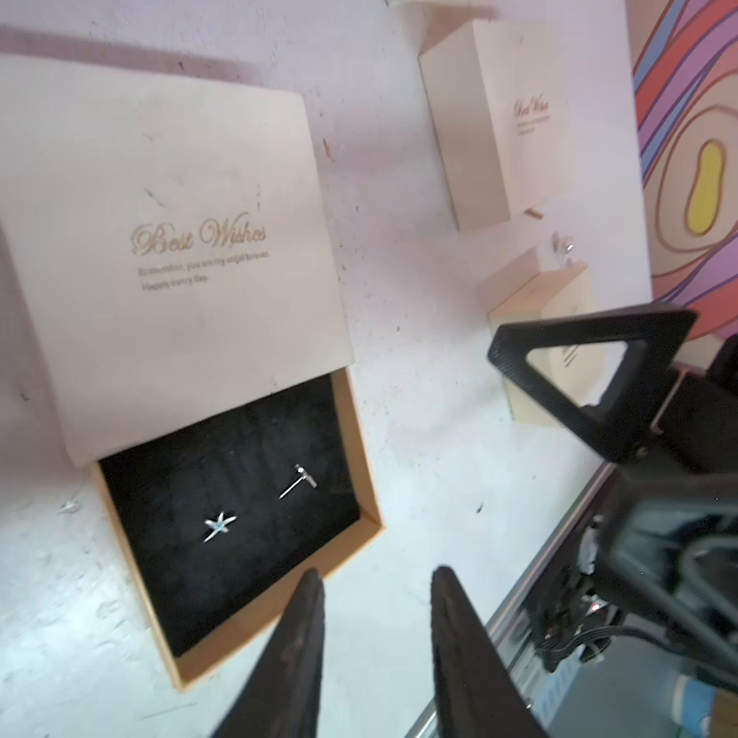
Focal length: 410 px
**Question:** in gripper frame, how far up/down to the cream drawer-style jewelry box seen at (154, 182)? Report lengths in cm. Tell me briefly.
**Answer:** Go 7.8 cm up.

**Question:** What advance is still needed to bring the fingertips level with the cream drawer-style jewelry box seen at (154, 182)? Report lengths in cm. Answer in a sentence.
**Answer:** Projected onto the approach axis, the distance from the fingertips to the cream drawer-style jewelry box seen at (154, 182) comes to 6.0 cm.

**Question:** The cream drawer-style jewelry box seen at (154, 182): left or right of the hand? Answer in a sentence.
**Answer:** In the photo, the cream drawer-style jewelry box seen at (154, 182) is found to the left of the gripper.

